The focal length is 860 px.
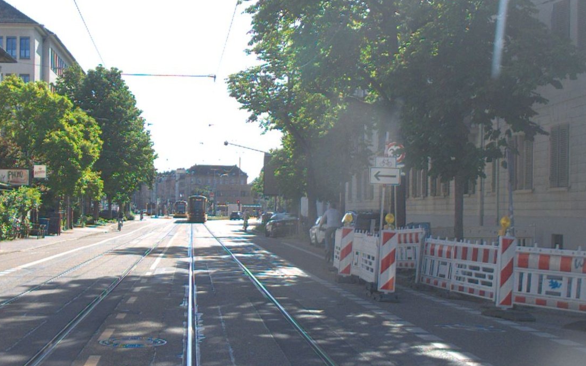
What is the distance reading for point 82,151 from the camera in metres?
58.2

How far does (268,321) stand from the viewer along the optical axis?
1186 centimetres

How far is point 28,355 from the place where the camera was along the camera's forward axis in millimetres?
8815

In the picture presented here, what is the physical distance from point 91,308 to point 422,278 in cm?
871

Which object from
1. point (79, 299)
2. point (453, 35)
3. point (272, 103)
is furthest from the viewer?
point (272, 103)

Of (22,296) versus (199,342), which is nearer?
(199,342)

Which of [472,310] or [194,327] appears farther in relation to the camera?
[472,310]

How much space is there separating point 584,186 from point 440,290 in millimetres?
7866

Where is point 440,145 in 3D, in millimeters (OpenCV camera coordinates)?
(3402, -821, 20493)

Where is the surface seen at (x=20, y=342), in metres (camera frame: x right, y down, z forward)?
(-3.13, 1.74, 9.66)

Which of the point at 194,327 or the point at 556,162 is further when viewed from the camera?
the point at 556,162

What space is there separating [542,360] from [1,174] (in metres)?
47.2

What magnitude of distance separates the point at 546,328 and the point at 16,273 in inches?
483

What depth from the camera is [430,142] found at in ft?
69.1

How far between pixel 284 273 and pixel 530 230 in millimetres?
8746

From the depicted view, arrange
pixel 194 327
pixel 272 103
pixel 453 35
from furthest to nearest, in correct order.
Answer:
pixel 272 103 > pixel 453 35 > pixel 194 327

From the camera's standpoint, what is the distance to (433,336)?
10.9m

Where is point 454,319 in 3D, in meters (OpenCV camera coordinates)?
(2.35, 1.91, 12.82)

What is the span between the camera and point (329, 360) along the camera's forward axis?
29.8ft

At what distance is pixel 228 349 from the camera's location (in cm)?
948

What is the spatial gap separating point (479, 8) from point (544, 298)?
786 cm

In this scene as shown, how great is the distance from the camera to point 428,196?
3975 centimetres

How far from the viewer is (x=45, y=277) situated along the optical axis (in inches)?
741
